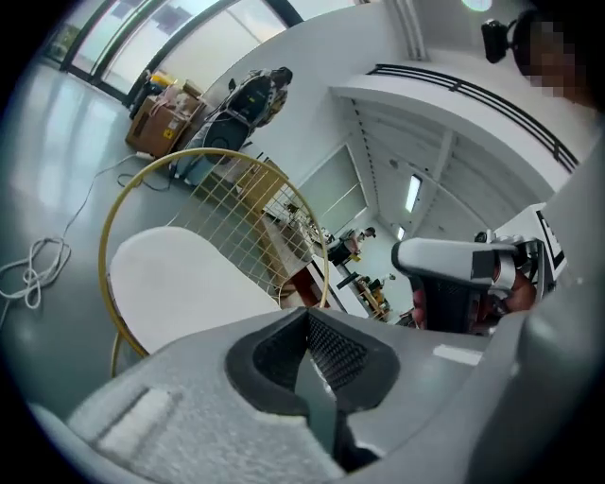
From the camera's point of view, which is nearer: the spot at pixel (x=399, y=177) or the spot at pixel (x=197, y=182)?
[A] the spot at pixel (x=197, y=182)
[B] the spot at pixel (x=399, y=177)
[A] the spot at pixel (x=197, y=182)
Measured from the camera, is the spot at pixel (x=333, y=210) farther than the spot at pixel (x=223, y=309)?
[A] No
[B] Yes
[B] Yes
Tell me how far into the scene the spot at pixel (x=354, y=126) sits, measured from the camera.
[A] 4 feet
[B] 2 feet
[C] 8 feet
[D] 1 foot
[C] 8 feet
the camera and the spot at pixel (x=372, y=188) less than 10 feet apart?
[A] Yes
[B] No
[B] No
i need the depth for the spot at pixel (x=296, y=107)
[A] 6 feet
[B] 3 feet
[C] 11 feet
[A] 6 feet
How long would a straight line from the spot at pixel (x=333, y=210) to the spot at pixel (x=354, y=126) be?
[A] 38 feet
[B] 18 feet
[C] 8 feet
[C] 8 feet
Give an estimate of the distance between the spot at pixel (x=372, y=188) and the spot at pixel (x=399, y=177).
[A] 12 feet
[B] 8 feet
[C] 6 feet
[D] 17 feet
[C] 6 feet
